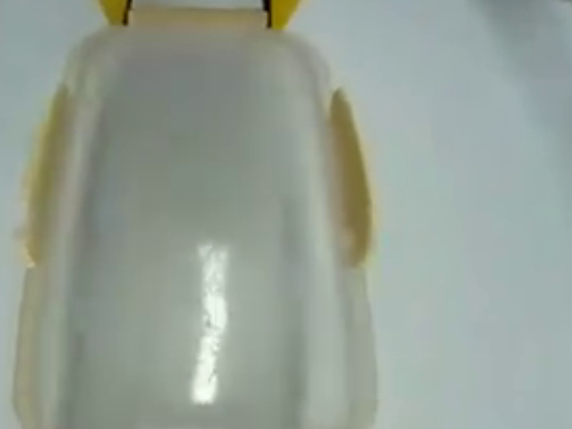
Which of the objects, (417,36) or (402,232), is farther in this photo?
(417,36)

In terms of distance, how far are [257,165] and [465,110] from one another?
19.1 centimetres

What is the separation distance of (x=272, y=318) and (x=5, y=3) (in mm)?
308

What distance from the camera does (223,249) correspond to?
0.190 m

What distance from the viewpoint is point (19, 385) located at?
0.158 metres

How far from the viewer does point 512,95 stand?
0.344m

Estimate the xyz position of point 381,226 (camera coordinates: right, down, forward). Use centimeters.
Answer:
(5.4, 0.6, 24.9)

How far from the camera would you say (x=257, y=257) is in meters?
0.192

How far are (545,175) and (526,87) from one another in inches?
3.87

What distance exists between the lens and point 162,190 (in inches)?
7.73

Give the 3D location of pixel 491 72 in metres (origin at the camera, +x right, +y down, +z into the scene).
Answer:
(0.184, -0.126, 0.350)

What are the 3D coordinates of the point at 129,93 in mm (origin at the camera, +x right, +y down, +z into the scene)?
(-77, -64, 214)

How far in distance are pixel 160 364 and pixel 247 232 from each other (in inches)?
2.71

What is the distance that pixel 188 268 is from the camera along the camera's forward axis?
0.183m

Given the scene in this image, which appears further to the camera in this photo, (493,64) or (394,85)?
(493,64)

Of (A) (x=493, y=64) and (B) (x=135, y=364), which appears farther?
(A) (x=493, y=64)

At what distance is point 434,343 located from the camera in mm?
226

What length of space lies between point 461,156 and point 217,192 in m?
0.180

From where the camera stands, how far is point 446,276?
24.6cm

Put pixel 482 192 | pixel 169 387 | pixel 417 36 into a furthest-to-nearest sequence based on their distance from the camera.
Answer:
pixel 417 36 > pixel 482 192 > pixel 169 387

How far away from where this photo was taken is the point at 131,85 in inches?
8.51

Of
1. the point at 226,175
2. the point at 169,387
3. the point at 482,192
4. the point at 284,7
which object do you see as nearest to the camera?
the point at 169,387

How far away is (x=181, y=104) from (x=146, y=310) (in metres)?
0.107
